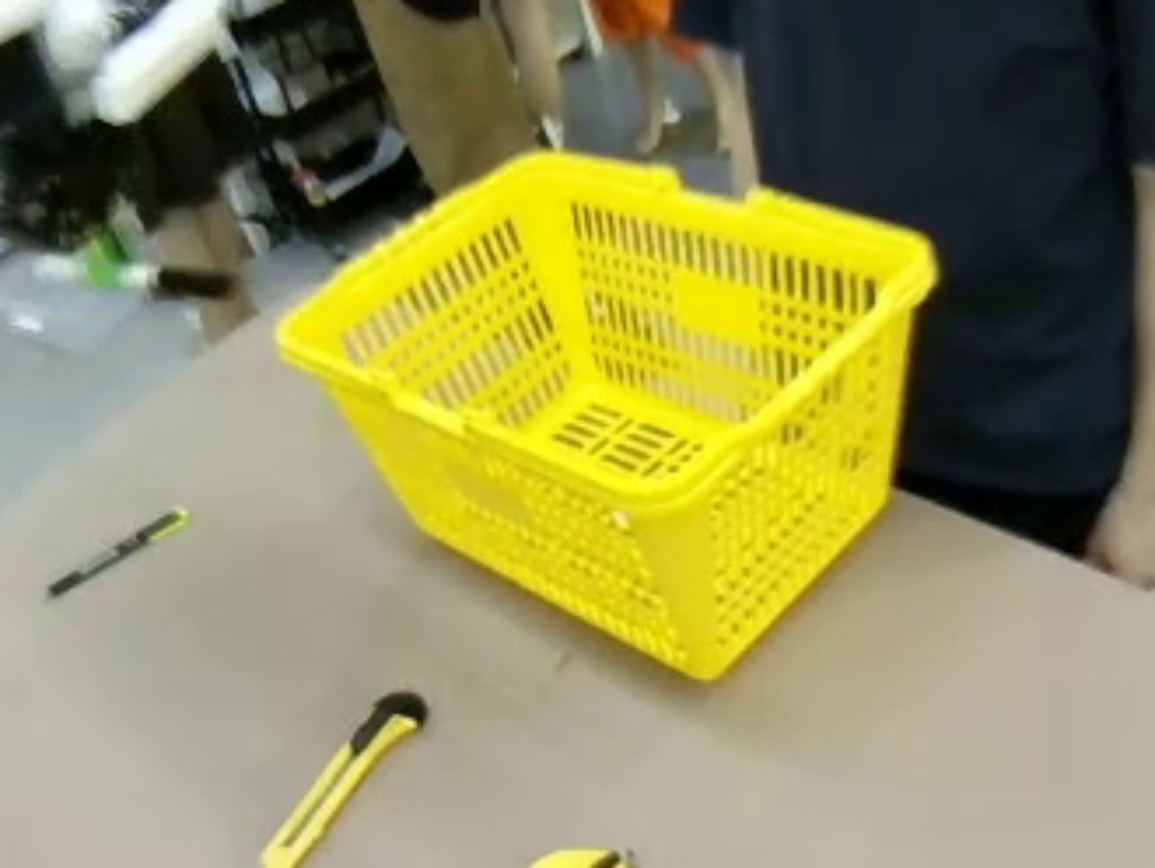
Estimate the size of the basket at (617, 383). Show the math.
Actual size ≈ 37.0 cm
Edge pixels: (397, 235), (882, 500)
Size in pixels = √((882 − 397)² + (500 − 235)²) = 553 px
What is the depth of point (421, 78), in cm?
215.0
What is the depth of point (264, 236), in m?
3.349
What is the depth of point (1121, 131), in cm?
77.4
